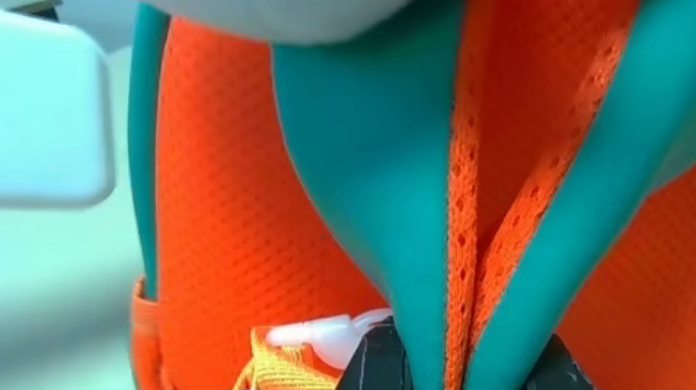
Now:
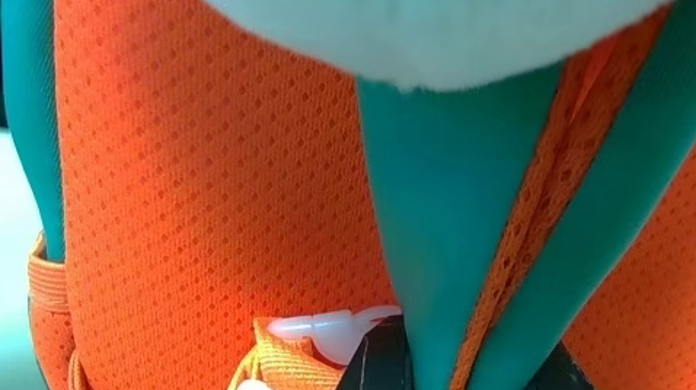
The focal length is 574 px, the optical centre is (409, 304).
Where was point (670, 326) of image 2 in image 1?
out of view
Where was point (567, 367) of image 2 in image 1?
on the gripper
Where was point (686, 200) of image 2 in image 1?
out of view
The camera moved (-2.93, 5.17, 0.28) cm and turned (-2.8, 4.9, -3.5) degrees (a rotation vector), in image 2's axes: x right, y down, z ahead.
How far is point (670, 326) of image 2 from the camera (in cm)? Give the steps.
Same point in image 1: out of view, so can't triangulate
Estimated depth ≈ 12.7 cm
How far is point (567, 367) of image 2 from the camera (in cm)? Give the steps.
Same point in image 1: it moves with the camera, so can't triangulate
Estimated depth ≈ 9.8 cm
